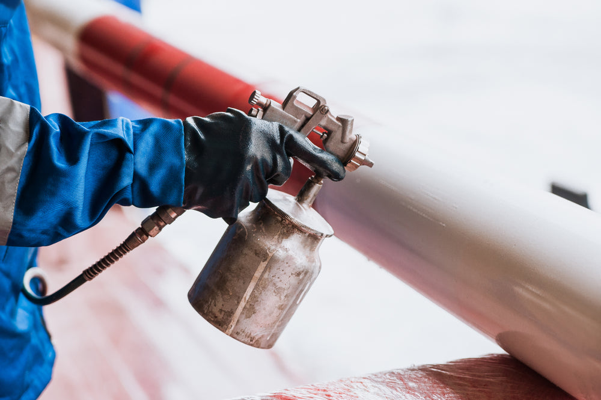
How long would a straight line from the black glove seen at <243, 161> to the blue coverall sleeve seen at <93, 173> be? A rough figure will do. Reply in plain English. About 169 mm.
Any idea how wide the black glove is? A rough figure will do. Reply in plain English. Best guess: 109 mm.
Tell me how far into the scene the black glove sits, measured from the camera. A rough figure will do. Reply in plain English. Depth: 822 mm.
